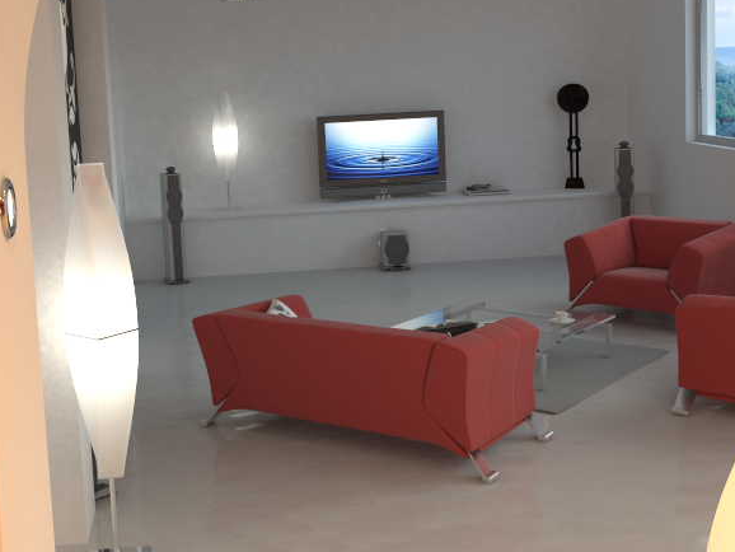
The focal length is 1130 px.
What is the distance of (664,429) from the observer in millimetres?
6640

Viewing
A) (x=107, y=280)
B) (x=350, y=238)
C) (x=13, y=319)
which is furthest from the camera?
(x=350, y=238)

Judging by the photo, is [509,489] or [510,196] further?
[510,196]

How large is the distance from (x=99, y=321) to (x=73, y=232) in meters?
0.40

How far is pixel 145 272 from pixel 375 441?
5606mm

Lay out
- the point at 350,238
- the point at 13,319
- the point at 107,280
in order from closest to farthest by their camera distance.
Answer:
1. the point at 13,319
2. the point at 107,280
3. the point at 350,238

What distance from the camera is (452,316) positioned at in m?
8.25

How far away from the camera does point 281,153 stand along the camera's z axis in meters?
12.1

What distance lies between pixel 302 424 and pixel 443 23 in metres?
6.48

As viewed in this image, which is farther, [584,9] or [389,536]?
[584,9]

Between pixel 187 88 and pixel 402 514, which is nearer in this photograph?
pixel 402 514

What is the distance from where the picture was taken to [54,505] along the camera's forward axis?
17.0 feet

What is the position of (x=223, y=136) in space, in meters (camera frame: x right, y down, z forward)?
(-1.50, -1.45, 11.59)

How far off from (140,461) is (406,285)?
4.92 metres

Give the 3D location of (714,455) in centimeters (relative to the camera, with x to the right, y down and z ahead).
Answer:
(180, 93, 621)

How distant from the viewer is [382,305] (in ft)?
32.8

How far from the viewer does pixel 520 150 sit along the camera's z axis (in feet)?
41.0

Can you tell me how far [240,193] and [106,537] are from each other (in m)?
7.15

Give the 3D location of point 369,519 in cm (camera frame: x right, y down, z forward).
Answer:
(0, 115, 546)

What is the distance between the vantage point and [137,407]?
7.26 m

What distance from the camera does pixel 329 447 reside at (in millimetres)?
6456

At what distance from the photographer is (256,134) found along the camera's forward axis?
1203 centimetres

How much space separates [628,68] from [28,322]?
11.2m
